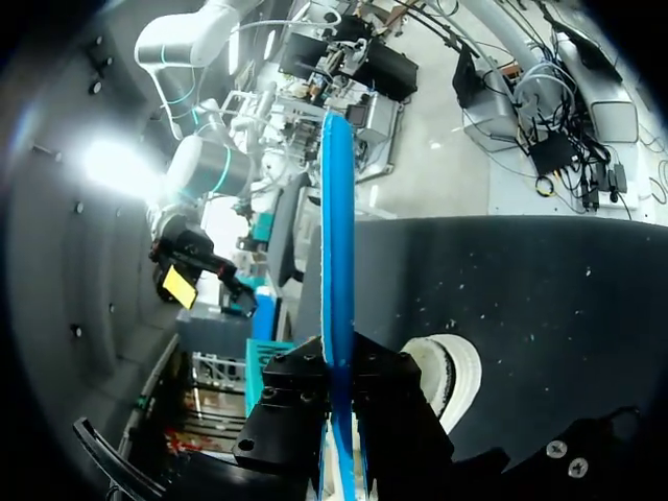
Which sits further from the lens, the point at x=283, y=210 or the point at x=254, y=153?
Between the point at x=254, y=153 and the point at x=283, y=210, the greater distance from the camera belongs to the point at x=283, y=210.

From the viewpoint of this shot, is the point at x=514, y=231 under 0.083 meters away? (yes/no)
No

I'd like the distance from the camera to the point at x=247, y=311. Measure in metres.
The z-distance from the camera to the point at x=247, y=311 is 0.25 meters.

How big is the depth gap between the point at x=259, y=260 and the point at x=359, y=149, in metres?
The depth of the point at x=259, y=260 exceeds that of the point at x=359, y=149 by 3.04 meters.

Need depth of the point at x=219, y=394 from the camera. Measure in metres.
From the lens, the point at x=219, y=394 is about 3.01 meters away.

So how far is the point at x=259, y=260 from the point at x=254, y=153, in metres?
As the crow flies, the point at x=259, y=260 to the point at x=254, y=153 is 4.16 meters.

